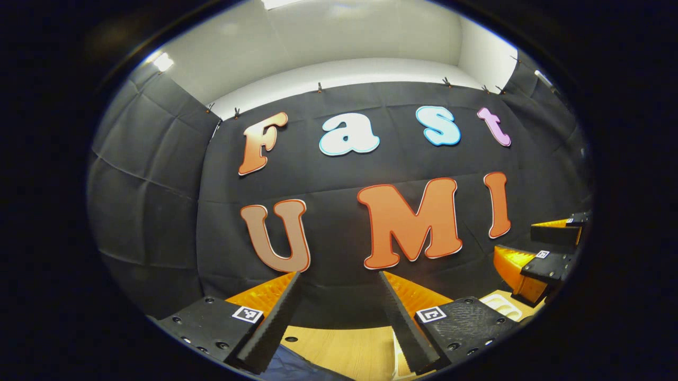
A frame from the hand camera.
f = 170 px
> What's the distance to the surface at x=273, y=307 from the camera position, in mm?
Approximately 77 millimeters.
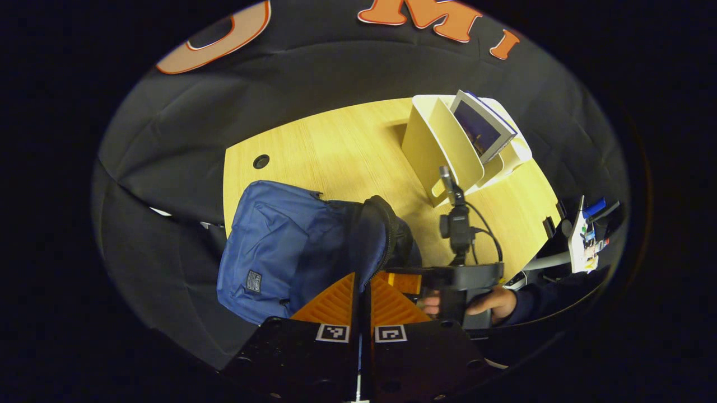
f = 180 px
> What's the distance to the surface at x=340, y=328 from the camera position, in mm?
Approximately 66 millimeters.
